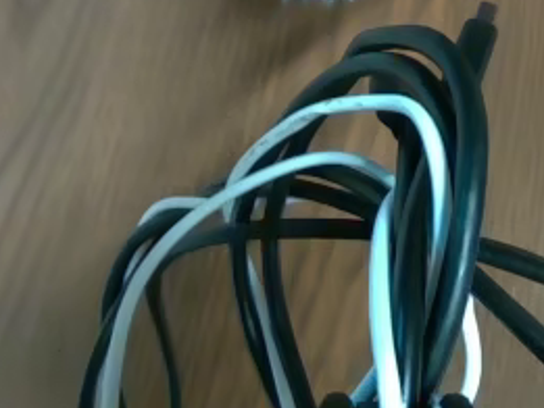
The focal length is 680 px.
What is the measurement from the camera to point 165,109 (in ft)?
1.199

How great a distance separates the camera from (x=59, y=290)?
36.4 centimetres

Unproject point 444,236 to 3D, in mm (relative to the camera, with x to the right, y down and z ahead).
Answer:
(25, 5, 96)

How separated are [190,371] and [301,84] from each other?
146 millimetres

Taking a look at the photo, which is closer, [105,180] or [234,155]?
[234,155]

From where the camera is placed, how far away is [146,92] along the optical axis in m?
0.373

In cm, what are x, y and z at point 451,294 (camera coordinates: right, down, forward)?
(2.5, 1.3, 9.3)

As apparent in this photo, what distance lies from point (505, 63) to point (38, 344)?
265 millimetres

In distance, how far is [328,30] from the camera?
13.28 inches

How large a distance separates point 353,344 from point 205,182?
0.111 metres

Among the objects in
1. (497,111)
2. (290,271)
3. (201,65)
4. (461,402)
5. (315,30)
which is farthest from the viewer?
(201,65)

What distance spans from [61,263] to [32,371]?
0.177ft

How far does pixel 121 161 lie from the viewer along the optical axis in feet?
1.207

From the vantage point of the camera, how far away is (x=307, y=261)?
0.312m

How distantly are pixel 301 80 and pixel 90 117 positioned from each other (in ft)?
0.393

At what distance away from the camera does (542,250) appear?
0.270 metres

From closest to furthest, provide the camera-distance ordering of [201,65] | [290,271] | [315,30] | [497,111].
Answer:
[497,111] < [290,271] < [315,30] < [201,65]

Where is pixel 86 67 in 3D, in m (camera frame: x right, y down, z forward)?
(-0.099, -0.075, 0.393)

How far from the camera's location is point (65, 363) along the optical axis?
35.2 cm

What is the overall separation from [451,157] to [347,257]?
8.19 inches

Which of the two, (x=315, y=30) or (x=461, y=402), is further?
(x=315, y=30)

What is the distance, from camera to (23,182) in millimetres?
391

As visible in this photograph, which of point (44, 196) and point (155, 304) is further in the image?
point (44, 196)
